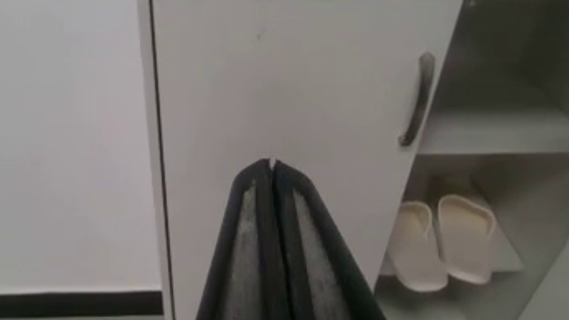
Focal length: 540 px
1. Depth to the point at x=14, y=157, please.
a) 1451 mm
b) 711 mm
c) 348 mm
b)
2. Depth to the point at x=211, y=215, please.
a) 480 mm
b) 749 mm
a)
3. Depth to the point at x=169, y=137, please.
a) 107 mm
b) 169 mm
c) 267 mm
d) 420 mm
d)
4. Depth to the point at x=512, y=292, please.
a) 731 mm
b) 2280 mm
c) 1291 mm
a)
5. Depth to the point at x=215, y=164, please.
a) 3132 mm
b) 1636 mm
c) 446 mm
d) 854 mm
c)
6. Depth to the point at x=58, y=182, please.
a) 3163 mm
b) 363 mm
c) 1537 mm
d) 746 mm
d)
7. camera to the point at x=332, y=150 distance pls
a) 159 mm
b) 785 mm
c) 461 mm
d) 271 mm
c)
